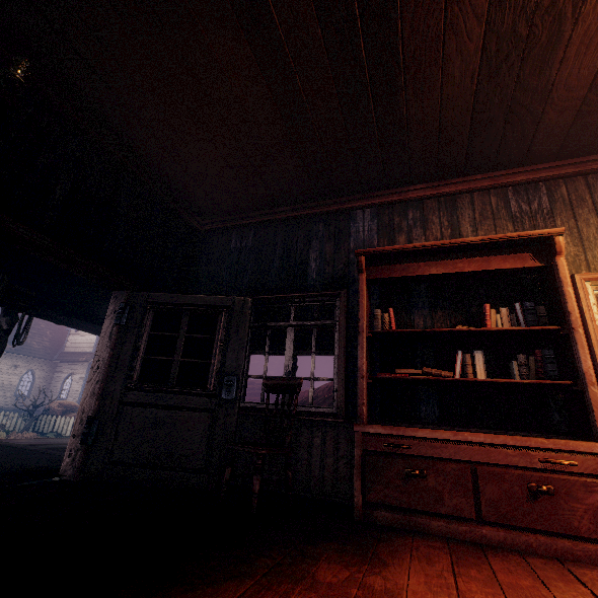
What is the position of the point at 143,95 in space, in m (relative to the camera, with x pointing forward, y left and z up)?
(3.47, 1.70, 2.23)

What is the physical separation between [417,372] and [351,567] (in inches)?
77.4

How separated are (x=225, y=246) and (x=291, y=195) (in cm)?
143

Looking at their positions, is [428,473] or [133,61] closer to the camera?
[428,473]

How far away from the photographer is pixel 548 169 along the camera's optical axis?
4.01m

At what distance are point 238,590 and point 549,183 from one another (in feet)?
16.4

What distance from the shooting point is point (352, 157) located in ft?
13.5

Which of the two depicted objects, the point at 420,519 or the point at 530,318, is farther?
the point at 530,318

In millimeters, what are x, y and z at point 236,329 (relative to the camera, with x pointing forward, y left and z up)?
(3966, 765, -372)

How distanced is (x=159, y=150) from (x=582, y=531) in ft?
18.5

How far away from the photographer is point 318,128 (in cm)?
374

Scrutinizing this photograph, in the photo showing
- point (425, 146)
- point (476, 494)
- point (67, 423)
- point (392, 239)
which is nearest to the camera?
point (476, 494)

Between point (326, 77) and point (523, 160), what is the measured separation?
2.65 metres

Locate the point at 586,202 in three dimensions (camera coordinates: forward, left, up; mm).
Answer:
(3798, -3314, 1123)

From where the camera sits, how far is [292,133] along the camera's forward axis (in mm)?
3825

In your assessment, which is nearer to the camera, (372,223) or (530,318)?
(530,318)

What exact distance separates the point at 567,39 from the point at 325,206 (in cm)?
298

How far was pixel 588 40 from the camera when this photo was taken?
2.75 metres

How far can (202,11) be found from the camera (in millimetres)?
2702

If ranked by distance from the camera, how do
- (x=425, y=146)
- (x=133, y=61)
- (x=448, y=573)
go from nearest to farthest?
(x=448, y=573) → (x=133, y=61) → (x=425, y=146)

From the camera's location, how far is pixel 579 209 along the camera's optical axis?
3.80 meters

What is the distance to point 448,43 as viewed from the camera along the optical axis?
111 inches

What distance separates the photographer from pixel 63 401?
1829 centimetres
